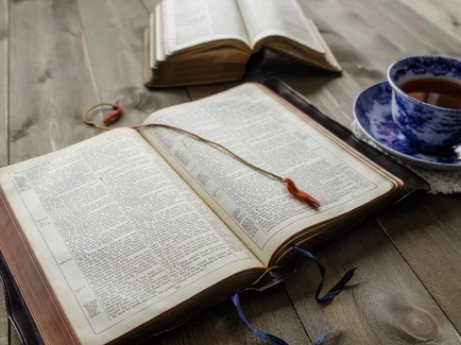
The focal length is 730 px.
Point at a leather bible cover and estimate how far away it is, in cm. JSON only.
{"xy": [20, 312], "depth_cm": 53.3}
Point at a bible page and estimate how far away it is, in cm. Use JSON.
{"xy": [119, 234], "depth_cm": 57.1}
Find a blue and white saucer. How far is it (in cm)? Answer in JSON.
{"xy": [407, 152], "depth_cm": 68.0}
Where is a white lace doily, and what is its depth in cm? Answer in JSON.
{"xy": [442, 175], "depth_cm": 66.9}
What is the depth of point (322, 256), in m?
0.597
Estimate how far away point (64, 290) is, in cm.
53.1
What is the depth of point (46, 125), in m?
0.729
